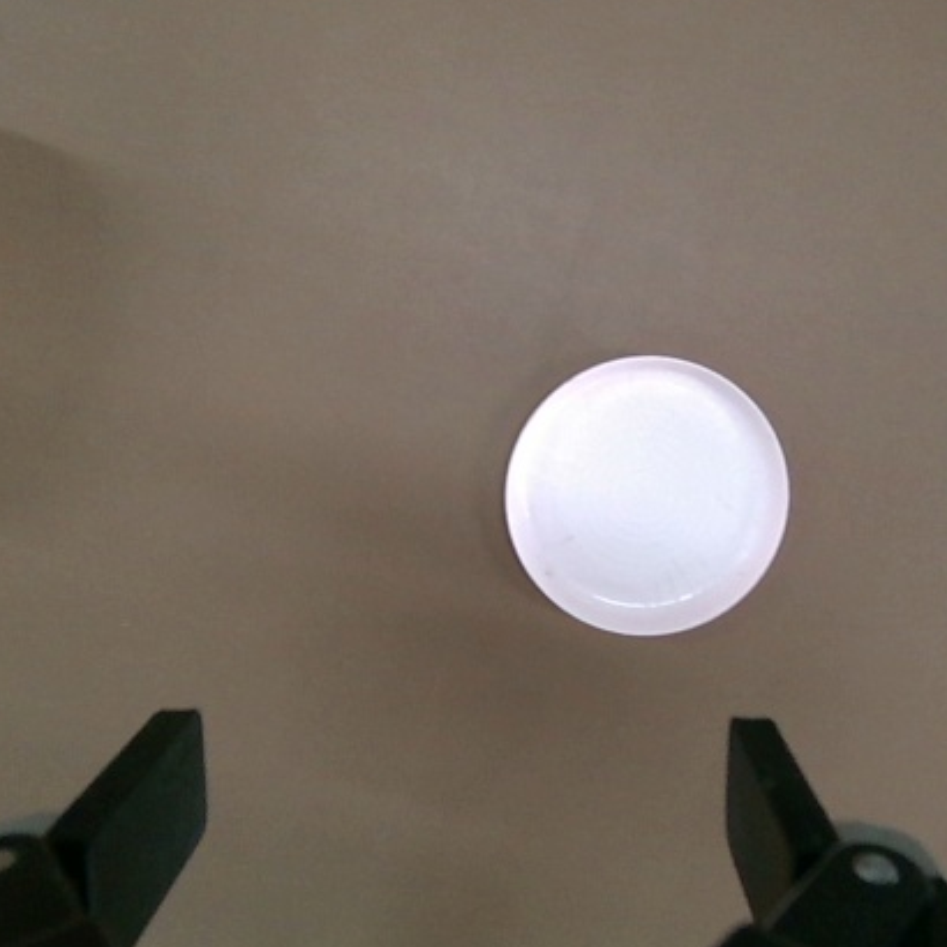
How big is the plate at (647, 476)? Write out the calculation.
True size ≈ 18.6 cm
Edge pixels: (506, 495), (788, 495)
Size in pixels = 788 - 506 = 282 px
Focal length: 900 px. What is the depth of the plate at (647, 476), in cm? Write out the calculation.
Distance from the camera = focal length * true size / size in pixels = 900 * 18.6 / 282 = 59.4 cm
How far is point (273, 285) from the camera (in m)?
0.59
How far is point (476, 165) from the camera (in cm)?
58.6
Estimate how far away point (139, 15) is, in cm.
57.6
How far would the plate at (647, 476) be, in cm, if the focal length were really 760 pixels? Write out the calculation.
Distance from the camera = focal length * true size / size in pixels = 760 * 18.6 / 282 = 50.1 cm
